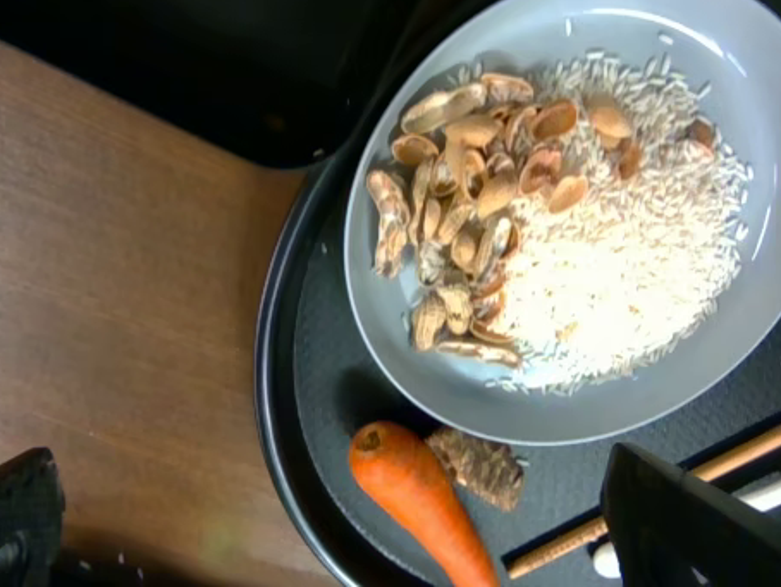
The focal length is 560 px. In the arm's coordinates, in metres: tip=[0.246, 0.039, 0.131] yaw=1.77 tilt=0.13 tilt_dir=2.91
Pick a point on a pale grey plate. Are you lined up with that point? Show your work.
Pale grey plate: at (597, 9)
Where the gripper would land: (316, 250)
Gap right in the picture ~ 0.098 m
Gap up in the picture ~ 0.088 m
Picture right, in the arm's axes = (cos(yaw), sin(yaw)) = (cos(1.77), sin(1.77)) = (-0.198, 0.980)
Picture up, in the arm's axes = (-sin(yaw), cos(yaw)) = (-0.980, -0.198)
Move = gap right * picture right + gap up * picture up = 0.098 * (-0.198, 0.980) + 0.088 * (-0.980, -0.198) = (-0.106, 0.079) m
Target = tip + move = (0.246, 0.039) + (-0.106, 0.079) = (0.140, 0.118) m
Length of the move = sqrt((-0.106)**2 + 0.079**2) = 0.132 m
Lined up (within 0.02 m)? 0.132 >= 0.02, so no
